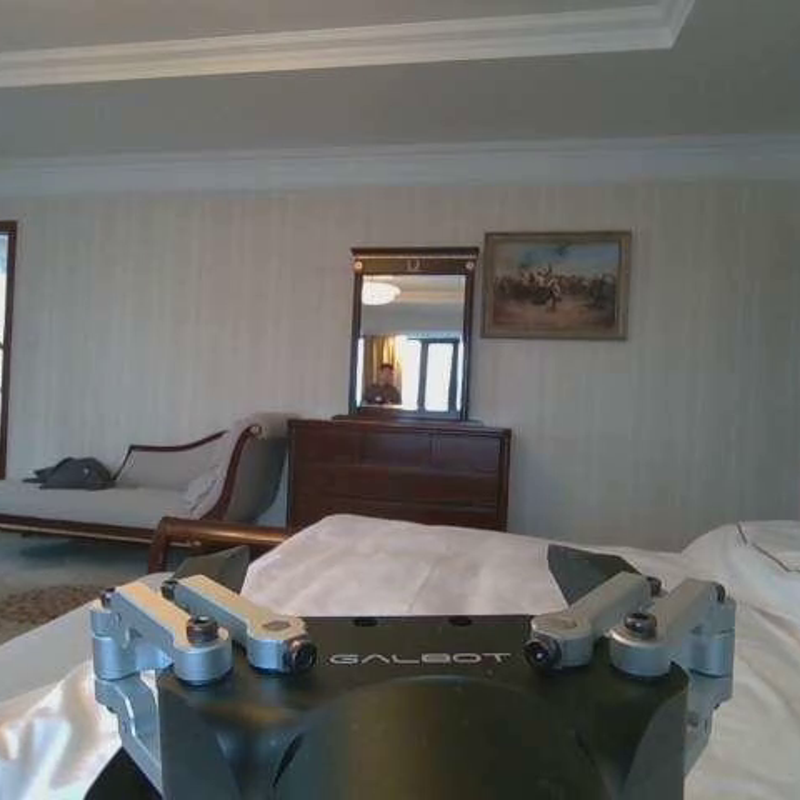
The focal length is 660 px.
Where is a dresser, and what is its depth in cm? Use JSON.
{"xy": [437, 474], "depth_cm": 324.8}
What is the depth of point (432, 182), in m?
3.701
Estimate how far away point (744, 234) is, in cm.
339.0
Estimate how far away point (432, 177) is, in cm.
370.1
